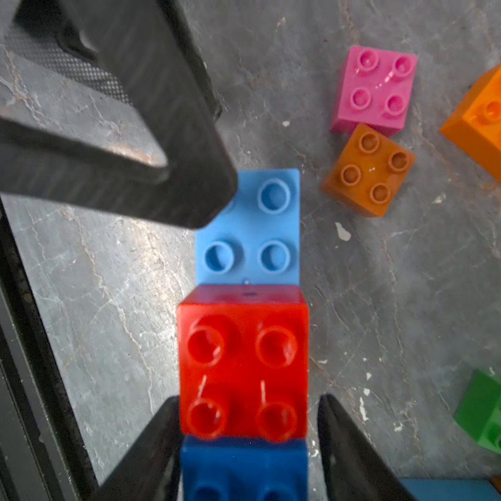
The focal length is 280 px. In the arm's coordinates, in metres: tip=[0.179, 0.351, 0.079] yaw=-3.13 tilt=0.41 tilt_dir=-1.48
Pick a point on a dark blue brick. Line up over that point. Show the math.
Dark blue brick: at (243, 469)
Where the gripper would land: (251, 410)
Gap right in the picture ~ -0.001 m
Gap up in the picture ~ -0.001 m
Picture right, in the arm's axes = (cos(yaw), sin(yaw)) = (cos(-3.13), sin(-3.13)) = (-1.000, -0.012)
Picture up, in the arm's axes = (-sin(yaw), cos(yaw)) = (0.012, -1.000)
Move = gap right * picture right + gap up * picture up = -0.001 * (-1.000, -0.012) + (-0.001) * (0.012, -1.000) = (0.001, 0.001) m
Goal = tip + move = (0.179, 0.351) + (0.001, 0.001) = (0.180, 0.352) m
Length of the move = sqrt(0.001**2 + 0.001**2) = 0.001 m
Lined up before moving (within 0.02 m)? 0.001 < 0.02, so yes
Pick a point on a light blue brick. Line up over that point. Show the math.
Light blue brick: at (247, 230)
Where the gripper would land: (251, 410)
Gap right in the picture ~ -0.001 m
Gap up in the picture ~ 0.056 m
Picture right, in the arm's axes = (cos(yaw), sin(yaw)) = (cos(-3.13), sin(-3.13)) = (-1.000, -0.012)
Picture up, in the arm's axes = (-sin(yaw), cos(yaw)) = (0.012, -1.000)
Move = gap right * picture right + gap up * picture up = -0.001 * (-1.000, -0.012) + 0.056 * (0.012, -1.000) = (0.002, -0.056) m
Goal = tip + move = (0.179, 0.351) + (0.002, -0.056) = (0.181, 0.295) m
Length of the move = sqrt(0.002**2 + (-0.056)**2) = 0.056 m
Lined up before moving (within 0.02 m)? 0.056 >= 0.02, so no
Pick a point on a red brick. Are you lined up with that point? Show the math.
Red brick: at (243, 360)
Where the gripper would land: (251, 410)
Gap right in the picture ~ -0.002 m
Gap up in the picture ~ 0.025 m
Picture right, in the arm's axes = (cos(yaw), sin(yaw)) = (cos(-3.13), sin(-3.13)) = (-1.000, -0.012)
Picture up, in the arm's axes = (-sin(yaw), cos(yaw)) = (0.012, -1.000)
Move = gap right * picture right + gap up * picture up = -0.002 * (-1.000, -0.012) + 0.025 * (0.012, -1.000) = (0.002, -0.025) m
Goal = tip + move = (0.179, 0.351) + (0.002, -0.025) = (0.181, 0.326) m
Length of the move = sqrt(0.002**2 + (-0.025)**2) = 0.025 m
Lined up (within 0.02 m)? 0.025 >= 0.02, so no
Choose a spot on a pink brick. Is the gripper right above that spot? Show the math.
Pink brick: at (373, 91)
Where the gripper would land: (251, 410)
Gap right in the picture ~ 0.054 m
Gap up in the picture ~ 0.118 m
Picture right, in the arm's axes = (cos(yaw), sin(yaw)) = (cos(-3.13), sin(-3.13)) = (-1.000, -0.012)
Picture up, in the arm's axes = (-sin(yaw), cos(yaw)) = (0.012, -1.000)
Move = gap right * picture right + gap up * picture up = 0.054 * (-1.000, -0.012) + 0.118 * (0.012, -1.000) = (-0.053, -0.119) m
Goal = tip + move = (0.179, 0.351) + (-0.053, -0.119) = (0.126, 0.232) m
Length of the move = sqrt((-0.053)**2 + (-0.119)**2) = 0.130 m
Lined up (within 0.02 m)? 0.130 >= 0.02, so no
